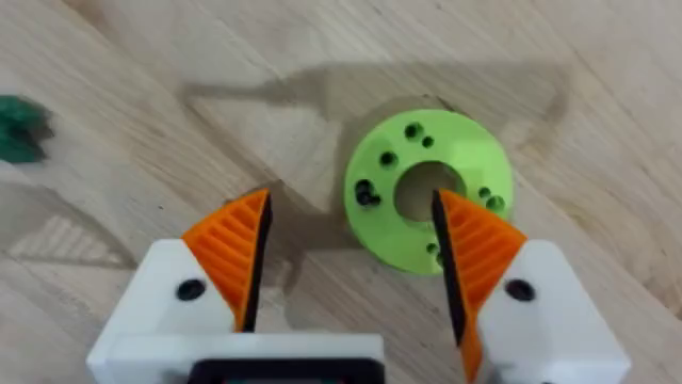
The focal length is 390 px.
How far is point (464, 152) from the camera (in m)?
0.200
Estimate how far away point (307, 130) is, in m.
0.216
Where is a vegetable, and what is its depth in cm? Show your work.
Position in the image: (16, 127)
Edges: (23, 98), (23, 161)
Apparent size = 161 − 98 = 63 px
True size ≈ 3.3 cm
Depth = focal length × true size / apparent size = 390 × 3.3 / 63 = 20.4 cm
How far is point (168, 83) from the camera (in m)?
0.210
